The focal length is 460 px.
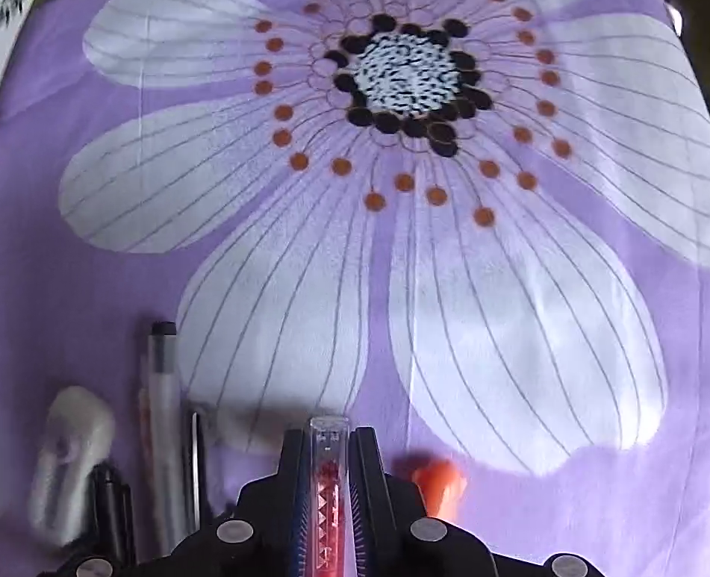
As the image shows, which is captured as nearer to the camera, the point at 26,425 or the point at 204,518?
the point at 204,518

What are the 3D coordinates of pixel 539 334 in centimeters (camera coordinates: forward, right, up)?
(12.5, 5.4, -1.2)

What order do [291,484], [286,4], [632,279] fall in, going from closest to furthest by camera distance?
[291,484]
[632,279]
[286,4]

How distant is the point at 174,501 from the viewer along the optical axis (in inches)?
4.92

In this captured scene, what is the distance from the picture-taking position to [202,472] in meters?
0.13

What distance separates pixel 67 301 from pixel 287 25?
12.9 cm

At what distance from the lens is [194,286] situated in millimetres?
141

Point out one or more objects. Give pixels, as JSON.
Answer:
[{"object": "clear cap", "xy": [325, 560]}]

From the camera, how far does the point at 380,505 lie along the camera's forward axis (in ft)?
0.28

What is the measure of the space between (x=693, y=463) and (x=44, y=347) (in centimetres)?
24.0

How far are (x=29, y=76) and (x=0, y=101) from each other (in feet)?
0.07

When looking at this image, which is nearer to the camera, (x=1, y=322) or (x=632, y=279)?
(x=632, y=279)

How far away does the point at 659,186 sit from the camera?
0.400 feet

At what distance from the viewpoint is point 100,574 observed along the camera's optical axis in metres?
0.06

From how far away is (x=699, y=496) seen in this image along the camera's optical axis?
0.11 meters

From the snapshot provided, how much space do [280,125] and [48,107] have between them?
112 millimetres

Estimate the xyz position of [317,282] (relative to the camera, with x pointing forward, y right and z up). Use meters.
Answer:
(0.135, -0.011, 0.002)

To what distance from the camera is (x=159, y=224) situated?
14.5 centimetres
